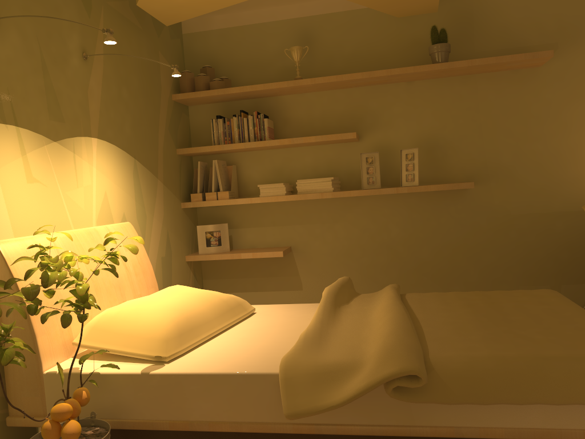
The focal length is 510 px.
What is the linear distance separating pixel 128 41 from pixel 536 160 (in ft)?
9.35

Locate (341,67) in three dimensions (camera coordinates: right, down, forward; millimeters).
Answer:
(368, -1135, 3777)

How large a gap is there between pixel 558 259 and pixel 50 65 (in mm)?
3399

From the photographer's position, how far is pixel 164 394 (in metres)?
1.83

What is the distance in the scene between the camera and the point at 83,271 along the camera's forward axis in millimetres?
2325

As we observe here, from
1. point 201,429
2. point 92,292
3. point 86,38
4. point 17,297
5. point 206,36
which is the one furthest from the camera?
point 206,36

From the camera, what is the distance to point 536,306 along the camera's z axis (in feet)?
7.23

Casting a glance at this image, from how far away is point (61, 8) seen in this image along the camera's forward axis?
2.51m

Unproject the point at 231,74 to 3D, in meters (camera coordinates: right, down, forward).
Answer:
(-0.47, -1.13, 3.95)

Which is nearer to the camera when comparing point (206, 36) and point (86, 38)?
point (86, 38)

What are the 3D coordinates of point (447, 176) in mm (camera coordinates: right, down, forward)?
(1127, -313, 3682)

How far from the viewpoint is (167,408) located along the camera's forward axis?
1.83m

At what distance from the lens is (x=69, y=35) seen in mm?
2565

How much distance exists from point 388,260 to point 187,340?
210cm

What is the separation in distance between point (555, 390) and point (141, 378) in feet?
4.52

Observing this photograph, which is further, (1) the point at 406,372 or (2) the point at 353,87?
(2) the point at 353,87

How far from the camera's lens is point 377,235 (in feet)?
12.5

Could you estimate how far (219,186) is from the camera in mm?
3750

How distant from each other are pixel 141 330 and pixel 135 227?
1.20 m

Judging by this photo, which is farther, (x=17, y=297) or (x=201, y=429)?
(x=17, y=297)

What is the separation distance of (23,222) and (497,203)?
3.00 meters

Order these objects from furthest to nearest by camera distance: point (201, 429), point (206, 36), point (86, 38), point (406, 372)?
point (206, 36) > point (86, 38) > point (201, 429) > point (406, 372)

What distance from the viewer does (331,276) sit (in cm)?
390
